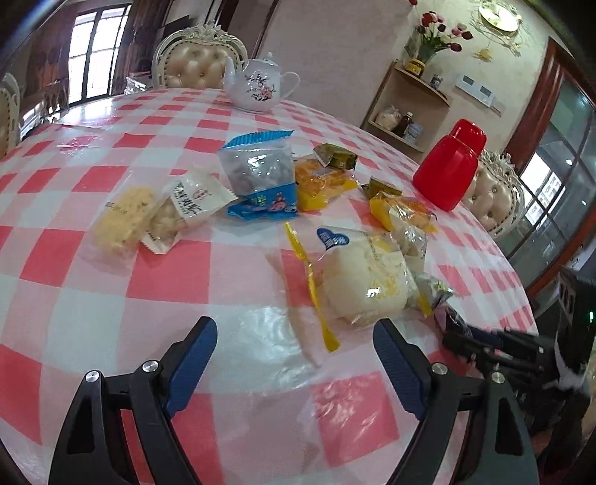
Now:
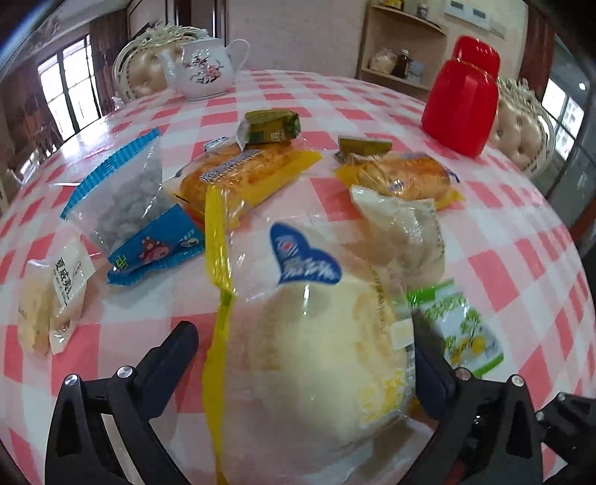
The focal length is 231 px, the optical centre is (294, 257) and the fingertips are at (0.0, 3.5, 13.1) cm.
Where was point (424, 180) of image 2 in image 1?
[418, 215]
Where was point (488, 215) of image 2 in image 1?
[453, 247]
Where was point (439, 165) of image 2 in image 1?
[425, 208]
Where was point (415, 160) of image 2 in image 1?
[413, 202]
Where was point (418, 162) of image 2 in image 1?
[414, 204]
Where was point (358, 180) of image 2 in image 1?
[383, 206]
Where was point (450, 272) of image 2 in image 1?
[427, 268]
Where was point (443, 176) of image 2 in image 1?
[427, 214]
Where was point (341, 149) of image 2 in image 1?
[369, 186]
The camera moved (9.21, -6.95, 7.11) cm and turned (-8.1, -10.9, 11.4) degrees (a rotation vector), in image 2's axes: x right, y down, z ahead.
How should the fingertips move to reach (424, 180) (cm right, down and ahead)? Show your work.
Match in image 1: (418, 215)
Lens distortion: too large to triangulate
Depth ≈ 16.3 cm
Right of the camera ≈ 10.9 cm
Down from the camera ≈ -6.5 cm
Offset = (right, down, depth) - fingertips = (10.9, -6.5, 16.3) - (0.0, 3.5, 13.1) = (10.9, -10.0, 3.2) cm
Is that point where the fingertips would close? no
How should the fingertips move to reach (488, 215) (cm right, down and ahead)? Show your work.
Match in image 1: (453, 247)
Lens distortion: large, but it has little effect on this depth
Corrected for the turn = (453, 247) rotated by (8.1, 10.9, -11.4) degrees = (524, 166)
Disparity in y = 166 - 215 = -49 px
Pixels from centre = 166 - 257 = -91 px
Depth = (focal length * move down - pixels from centre * move ahead) / disparity = (231 * (-6.95) - (-91) * 7.11) / (-49) = (-1605.45 - (-647.01)) / (-49) = -958.44 / (-49) = 19.6 cm
Right of the camera ≈ 23.0 cm
Down from the camera ≈ -4.9 cm
Offset = (right, down, depth) - fingertips = (23.0, -4.9, 19.6) - (0.0, 3.5, 13.1) = (23.0, -8.4, 6.5) cm
Is that point where the fingertips would close? no
